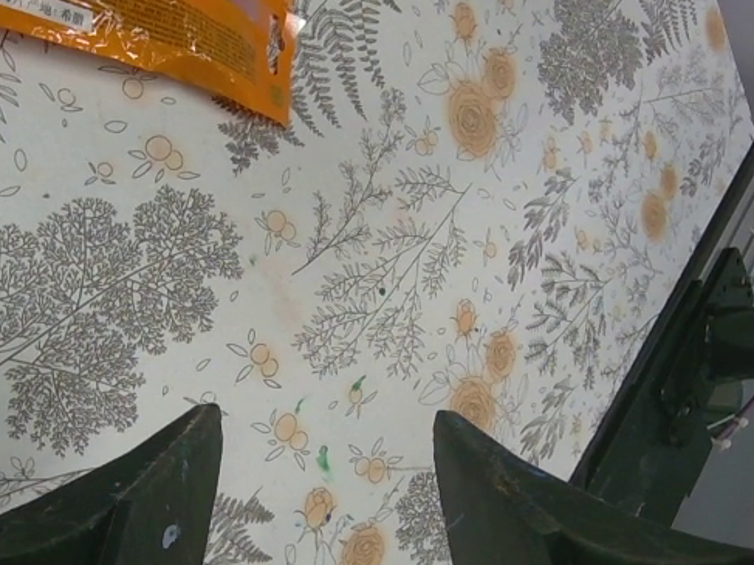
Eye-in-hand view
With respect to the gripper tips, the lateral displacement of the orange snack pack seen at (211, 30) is 5 cm to the left.
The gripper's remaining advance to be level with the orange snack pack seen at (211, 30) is 16 cm.
